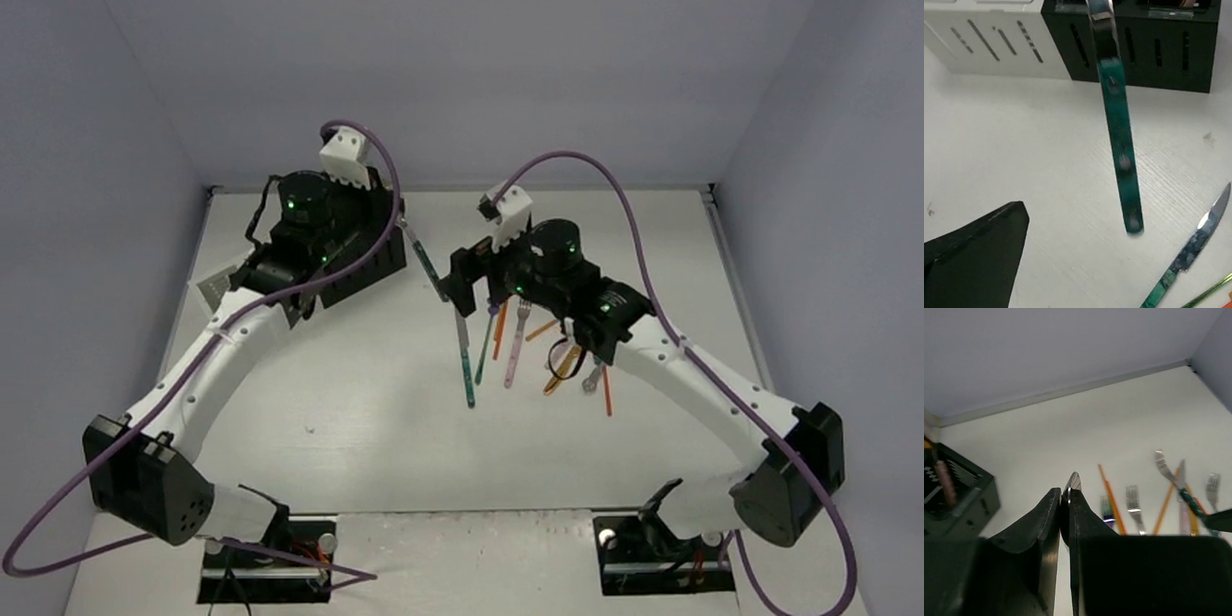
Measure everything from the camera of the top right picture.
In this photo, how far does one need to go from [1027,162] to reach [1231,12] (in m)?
0.351

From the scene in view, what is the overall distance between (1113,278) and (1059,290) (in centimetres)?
6.0

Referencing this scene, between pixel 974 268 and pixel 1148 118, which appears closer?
pixel 974 268

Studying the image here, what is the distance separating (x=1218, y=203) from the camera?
1.291 feet

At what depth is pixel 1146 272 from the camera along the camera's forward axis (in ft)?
1.270

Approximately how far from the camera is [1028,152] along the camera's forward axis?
19.07 inches

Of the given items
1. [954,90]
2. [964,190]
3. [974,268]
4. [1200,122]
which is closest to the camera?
[974,268]

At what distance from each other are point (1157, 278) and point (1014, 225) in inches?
11.18

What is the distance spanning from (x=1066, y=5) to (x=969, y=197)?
257mm

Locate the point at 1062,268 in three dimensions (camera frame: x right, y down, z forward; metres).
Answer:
(-0.016, 0.127, 0.413)

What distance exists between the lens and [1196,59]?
0.397 meters

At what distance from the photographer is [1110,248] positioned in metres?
0.407

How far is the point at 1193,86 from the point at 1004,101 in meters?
0.257

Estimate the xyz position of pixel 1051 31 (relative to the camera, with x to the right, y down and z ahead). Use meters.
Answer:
(-0.029, -0.137, 0.420)

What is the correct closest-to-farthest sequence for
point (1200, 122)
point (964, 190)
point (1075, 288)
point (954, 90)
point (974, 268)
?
point (974, 268), point (1075, 288), point (1200, 122), point (964, 190), point (954, 90)

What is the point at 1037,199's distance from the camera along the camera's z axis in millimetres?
455

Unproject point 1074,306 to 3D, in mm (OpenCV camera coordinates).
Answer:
(-3, 163, 393)

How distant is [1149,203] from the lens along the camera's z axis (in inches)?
16.40

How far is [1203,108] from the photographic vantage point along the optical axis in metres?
0.447

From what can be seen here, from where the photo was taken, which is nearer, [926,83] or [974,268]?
[974,268]

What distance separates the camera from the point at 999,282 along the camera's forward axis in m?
0.125

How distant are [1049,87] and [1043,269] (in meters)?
0.242

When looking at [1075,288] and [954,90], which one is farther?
[954,90]
